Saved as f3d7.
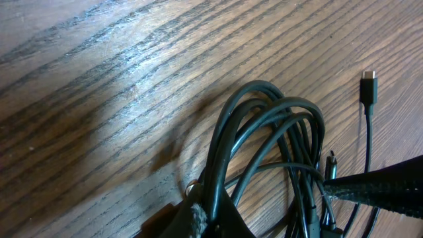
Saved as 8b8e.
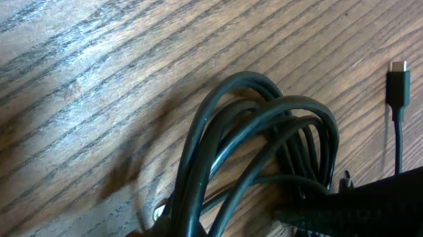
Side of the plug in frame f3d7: right.
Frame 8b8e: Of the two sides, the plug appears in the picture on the right.
